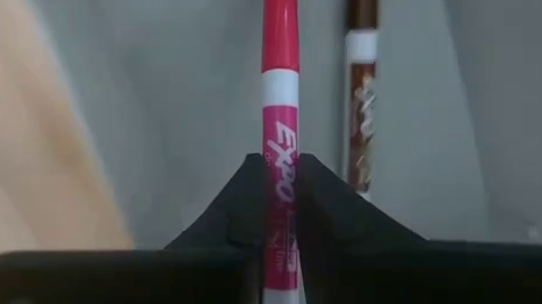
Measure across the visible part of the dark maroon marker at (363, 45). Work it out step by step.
Actual span ≈ 1.1 cm
Edge pixels: (346, 45), (376, 46)
Apparent span = sqrt((376 - 346)^2 + (46 - 45)^2) = 30 px
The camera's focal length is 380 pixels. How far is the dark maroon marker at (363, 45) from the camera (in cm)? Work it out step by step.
Distance from the camera = focal length * actual span / apparent span = 380 * 1.1 / 30 = 13.9 cm
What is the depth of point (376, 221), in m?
0.068
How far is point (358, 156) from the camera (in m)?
0.146
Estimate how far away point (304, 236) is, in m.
0.081
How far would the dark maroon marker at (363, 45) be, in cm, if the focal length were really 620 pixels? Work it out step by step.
Distance from the camera = focal length * actual span / apparent span = 620 * 1.1 / 30 = 22.7 cm
